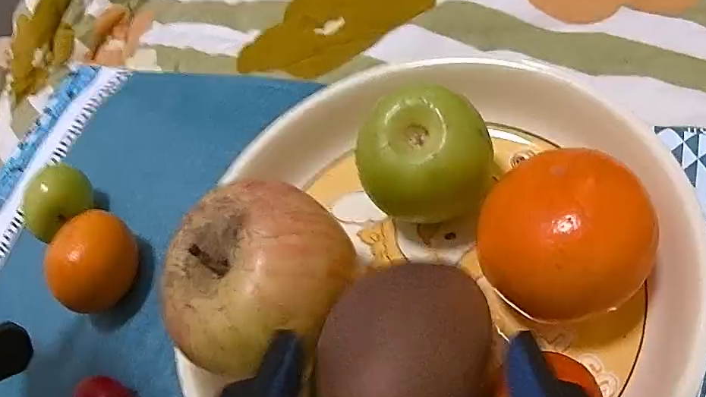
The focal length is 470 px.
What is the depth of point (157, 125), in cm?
29.9
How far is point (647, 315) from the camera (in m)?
0.146
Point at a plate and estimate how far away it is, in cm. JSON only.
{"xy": [647, 352], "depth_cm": 13.9}
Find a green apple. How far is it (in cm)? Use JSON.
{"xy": [423, 154], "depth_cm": 15.7}
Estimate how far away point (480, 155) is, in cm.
16.1
